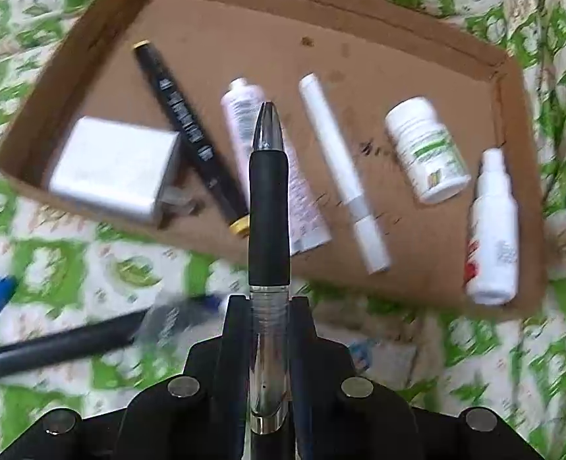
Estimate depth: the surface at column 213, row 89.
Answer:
It's 24.2 centimetres away.
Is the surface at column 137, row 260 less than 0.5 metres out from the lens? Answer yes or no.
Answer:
Yes
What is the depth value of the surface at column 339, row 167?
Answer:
Close to 22.4 centimetres.
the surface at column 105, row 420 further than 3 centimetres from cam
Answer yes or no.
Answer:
Yes
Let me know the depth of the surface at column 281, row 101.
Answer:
Roughly 24.6 centimetres from the viewpoint.
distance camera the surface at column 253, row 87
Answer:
The depth is 21.8 centimetres.
